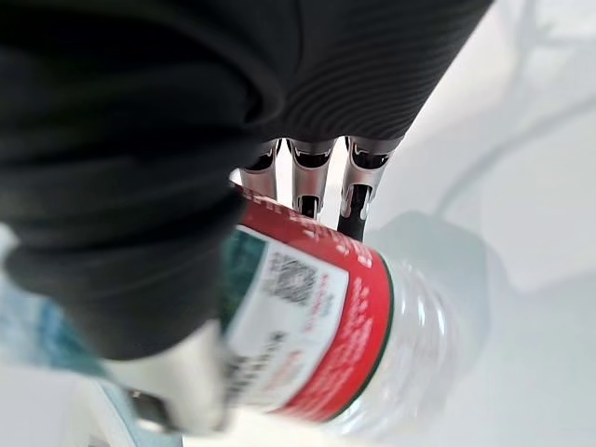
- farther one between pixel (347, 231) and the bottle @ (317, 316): Pixel (347, 231).
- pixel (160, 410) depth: 68mm.
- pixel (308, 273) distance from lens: 75mm.
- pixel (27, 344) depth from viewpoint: 68mm.
